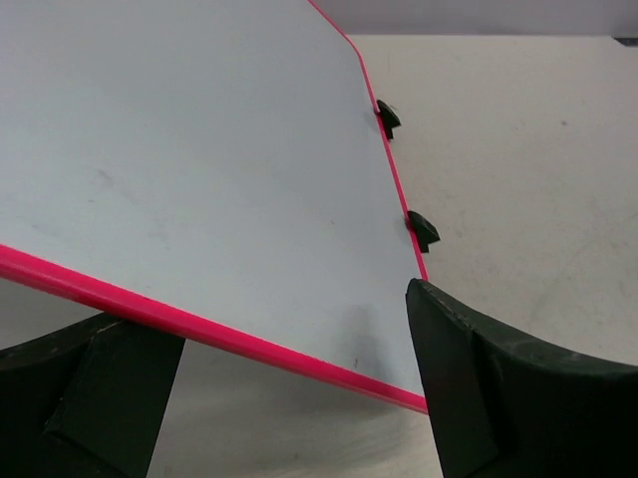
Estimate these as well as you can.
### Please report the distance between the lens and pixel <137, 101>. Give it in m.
0.139m

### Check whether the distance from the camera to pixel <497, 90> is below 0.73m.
Yes

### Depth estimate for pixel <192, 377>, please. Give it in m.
0.224m

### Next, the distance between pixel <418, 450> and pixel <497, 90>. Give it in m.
0.444m

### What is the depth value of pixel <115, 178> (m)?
0.114m

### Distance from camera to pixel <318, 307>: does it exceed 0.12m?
Yes

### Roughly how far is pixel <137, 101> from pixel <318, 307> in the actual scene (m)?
0.100m

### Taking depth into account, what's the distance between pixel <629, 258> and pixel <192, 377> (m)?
0.359m

